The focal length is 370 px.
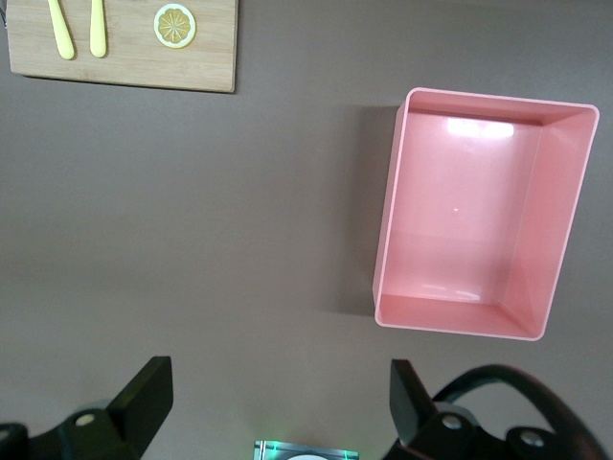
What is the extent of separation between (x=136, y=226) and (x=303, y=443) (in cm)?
49.1

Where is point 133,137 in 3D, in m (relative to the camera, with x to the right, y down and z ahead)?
(-0.273, -0.146, 0.574)

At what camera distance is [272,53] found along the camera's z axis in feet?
1.78

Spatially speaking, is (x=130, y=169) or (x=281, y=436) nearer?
(x=130, y=169)

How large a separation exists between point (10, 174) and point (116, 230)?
0.19 m

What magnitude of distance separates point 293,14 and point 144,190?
35.0cm

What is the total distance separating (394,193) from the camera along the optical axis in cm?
49.6

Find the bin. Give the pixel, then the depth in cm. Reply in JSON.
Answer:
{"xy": [389, 210], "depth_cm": 50.7}

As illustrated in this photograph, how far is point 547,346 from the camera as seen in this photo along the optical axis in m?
0.63

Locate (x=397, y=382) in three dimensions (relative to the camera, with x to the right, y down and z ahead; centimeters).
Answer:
(3.2, 5.6, 13.6)

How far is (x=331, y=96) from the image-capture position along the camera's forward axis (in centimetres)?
55.5

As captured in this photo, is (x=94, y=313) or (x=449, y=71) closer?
(x=449, y=71)

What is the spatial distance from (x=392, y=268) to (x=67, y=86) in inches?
22.84

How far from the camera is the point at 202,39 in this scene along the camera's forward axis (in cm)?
53.2

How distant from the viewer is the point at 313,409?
0.67m

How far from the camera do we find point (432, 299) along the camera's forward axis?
2.021ft

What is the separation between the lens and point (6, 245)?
616 mm

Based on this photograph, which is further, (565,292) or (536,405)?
(565,292)
